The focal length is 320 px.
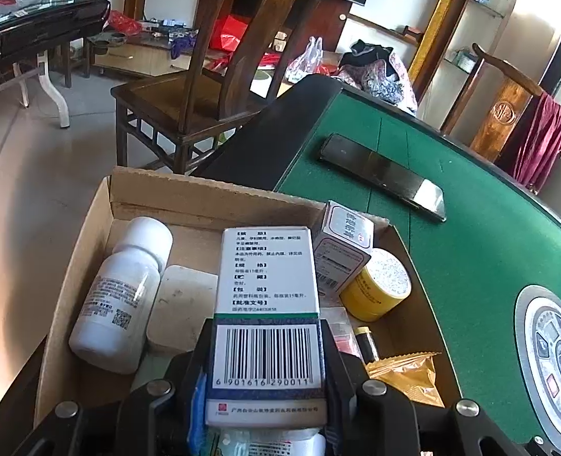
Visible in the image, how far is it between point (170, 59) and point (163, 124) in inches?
51.55

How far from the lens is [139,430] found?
0.06 metres

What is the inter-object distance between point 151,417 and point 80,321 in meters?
0.07

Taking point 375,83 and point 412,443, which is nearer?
point 412,443

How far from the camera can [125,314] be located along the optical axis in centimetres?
12.0

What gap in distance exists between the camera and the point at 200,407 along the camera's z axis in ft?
0.24

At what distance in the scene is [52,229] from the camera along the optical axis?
0.98 metres

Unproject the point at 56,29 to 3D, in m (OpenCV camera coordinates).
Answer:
(-0.926, -0.862, 0.890)

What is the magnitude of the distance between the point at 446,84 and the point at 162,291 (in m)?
2.17

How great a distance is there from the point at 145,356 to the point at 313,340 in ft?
0.27

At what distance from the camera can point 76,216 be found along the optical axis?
3.470 feet

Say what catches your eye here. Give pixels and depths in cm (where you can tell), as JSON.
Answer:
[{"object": "white bottle", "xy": [118, 293], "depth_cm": 12.4}, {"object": "open cardboard box", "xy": [187, 200], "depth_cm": 18.7}, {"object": "white medicine box", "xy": [269, 287], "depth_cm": 10.4}, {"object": "wooden chair", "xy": [218, 76]}]

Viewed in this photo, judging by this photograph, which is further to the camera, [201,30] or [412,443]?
[201,30]

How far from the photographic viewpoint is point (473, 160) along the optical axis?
20.55 inches

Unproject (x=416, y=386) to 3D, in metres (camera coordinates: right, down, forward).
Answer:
(0.066, 0.074, 0.128)

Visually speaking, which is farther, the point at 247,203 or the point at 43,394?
the point at 247,203

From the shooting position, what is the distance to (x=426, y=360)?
14.3 cm

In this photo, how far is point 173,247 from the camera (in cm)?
18.9
